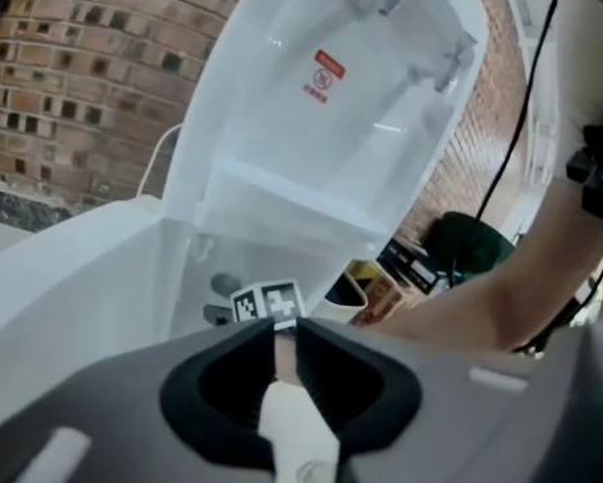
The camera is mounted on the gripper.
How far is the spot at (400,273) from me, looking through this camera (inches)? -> Looks like 26.5 in.
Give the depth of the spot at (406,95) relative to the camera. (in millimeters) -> Maybe 196 mm.
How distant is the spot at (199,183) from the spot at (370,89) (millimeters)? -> That's roughly 199 mm.
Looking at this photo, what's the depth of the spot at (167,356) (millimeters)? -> Maybe 60 mm.
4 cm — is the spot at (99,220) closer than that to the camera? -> no
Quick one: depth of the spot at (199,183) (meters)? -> Depth: 0.139 m.
